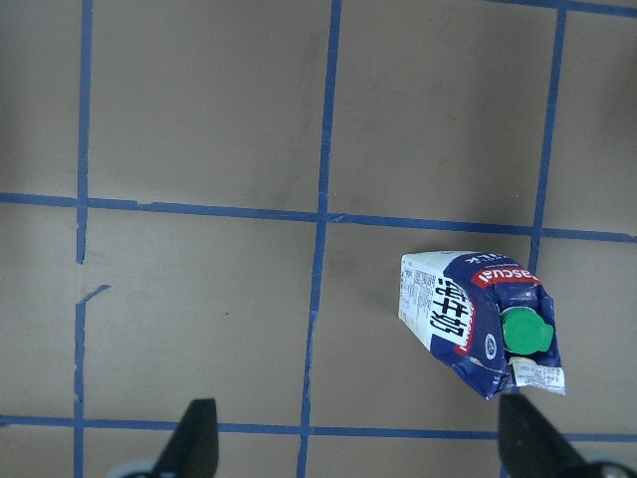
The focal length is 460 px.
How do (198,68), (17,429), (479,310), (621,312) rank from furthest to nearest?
(621,312) → (17,429) → (198,68) → (479,310)

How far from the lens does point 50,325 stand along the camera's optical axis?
48.6cm

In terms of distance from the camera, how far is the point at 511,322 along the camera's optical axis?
1.054ft

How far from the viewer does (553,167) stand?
504 millimetres

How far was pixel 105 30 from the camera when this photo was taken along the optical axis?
0.455 m

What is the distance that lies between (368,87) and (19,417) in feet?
1.682

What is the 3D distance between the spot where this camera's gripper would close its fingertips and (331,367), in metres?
0.363

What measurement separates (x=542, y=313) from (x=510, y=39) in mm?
306

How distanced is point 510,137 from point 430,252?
15.3cm

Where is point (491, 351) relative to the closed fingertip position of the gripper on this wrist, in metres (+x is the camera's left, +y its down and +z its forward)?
(-0.109, 0.022, 0.169)

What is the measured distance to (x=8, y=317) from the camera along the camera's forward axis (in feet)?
1.581

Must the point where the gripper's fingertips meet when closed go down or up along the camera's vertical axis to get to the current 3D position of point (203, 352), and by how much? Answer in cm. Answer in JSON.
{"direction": "down", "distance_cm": 6.5}

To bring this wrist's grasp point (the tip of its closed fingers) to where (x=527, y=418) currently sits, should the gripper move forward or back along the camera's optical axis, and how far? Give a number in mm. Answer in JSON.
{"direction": "back", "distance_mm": 34}

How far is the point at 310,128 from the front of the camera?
18.93 inches

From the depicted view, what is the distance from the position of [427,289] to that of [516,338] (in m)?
0.112

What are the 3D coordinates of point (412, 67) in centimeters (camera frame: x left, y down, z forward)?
(-9.5, -17.8, 48.1)

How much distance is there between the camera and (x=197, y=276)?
491 millimetres

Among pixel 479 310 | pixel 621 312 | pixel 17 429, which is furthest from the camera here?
pixel 621 312

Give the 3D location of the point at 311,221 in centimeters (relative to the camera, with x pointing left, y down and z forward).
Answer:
(1.0, -1.9, 49.2)

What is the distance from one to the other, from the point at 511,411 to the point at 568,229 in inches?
17.40

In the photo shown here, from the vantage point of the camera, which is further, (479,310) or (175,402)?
(175,402)

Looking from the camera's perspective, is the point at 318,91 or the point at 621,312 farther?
the point at 621,312

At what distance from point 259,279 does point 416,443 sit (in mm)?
262

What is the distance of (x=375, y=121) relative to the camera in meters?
0.485

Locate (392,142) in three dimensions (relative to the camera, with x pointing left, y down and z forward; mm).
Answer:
(-76, -101, 489)

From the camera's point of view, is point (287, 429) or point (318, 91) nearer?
point (318, 91)

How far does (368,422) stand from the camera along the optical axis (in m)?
0.524
